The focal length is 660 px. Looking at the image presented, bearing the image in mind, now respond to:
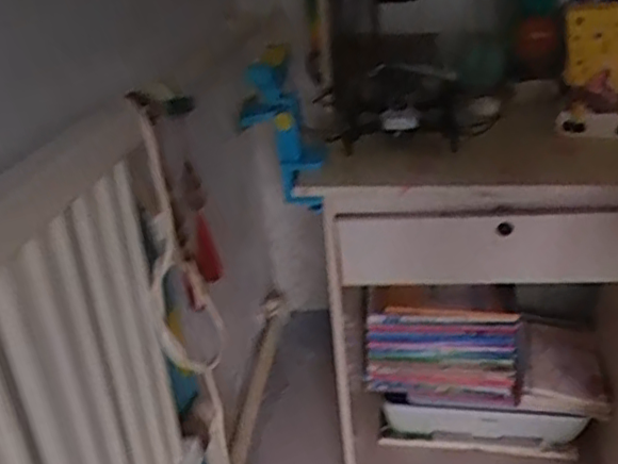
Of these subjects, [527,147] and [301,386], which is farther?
[301,386]

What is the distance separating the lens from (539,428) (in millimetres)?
1351

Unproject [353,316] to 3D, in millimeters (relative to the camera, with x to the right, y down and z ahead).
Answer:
(88, 168, 1315)

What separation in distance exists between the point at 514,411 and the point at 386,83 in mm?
705

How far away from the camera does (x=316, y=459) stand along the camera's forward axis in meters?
1.371

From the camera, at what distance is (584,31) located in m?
0.991

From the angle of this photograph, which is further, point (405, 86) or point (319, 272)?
point (319, 272)

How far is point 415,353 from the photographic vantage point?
1.339 metres

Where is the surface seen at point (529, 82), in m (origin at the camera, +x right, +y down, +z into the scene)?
(0.378, -0.257, 1.139)

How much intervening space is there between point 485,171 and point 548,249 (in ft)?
0.491

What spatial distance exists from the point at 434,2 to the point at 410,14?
2.19 inches

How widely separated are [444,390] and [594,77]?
0.672 metres

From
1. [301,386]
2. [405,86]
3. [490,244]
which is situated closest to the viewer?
[490,244]

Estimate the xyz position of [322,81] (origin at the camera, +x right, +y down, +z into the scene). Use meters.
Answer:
(0.024, -0.267, 1.176)

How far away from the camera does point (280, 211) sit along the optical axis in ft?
4.860

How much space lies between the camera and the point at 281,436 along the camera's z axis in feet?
4.953

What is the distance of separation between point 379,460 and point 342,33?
91.1cm

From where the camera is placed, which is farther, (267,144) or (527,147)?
(267,144)

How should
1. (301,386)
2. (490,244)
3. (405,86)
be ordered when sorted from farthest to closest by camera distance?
(301,386) > (405,86) > (490,244)

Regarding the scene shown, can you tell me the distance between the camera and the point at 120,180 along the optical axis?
2.341ft

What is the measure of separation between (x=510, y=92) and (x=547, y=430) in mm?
682

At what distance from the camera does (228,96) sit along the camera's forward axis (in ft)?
3.721

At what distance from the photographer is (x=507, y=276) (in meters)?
0.996
